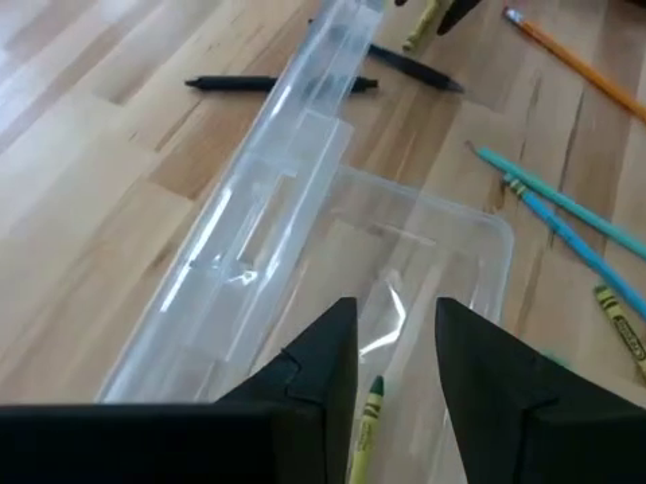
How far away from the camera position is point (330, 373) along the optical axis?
68 mm

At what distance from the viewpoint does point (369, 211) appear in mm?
294

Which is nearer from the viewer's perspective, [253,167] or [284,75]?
[253,167]

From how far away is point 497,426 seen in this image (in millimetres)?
67

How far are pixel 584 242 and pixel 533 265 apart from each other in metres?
0.04

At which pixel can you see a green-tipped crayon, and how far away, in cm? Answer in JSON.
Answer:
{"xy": [365, 420], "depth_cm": 23.7}

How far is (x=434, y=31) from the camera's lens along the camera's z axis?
375mm

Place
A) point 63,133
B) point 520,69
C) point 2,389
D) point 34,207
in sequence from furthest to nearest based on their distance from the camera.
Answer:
point 520,69, point 63,133, point 34,207, point 2,389

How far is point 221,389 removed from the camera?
24.4 centimetres

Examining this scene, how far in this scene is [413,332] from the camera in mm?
258

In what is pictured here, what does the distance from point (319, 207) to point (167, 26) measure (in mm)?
212

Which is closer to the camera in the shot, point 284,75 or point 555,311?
point 555,311

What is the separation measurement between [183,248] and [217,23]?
208mm

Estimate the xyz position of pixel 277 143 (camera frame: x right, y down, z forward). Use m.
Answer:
(-0.032, -0.071, 0.319)

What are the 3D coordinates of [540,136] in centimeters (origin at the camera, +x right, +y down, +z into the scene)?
(16.9, -8.2, 32.5)

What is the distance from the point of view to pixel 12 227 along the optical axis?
288 mm

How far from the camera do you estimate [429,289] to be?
26.9 centimetres

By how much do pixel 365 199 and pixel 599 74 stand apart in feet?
0.79
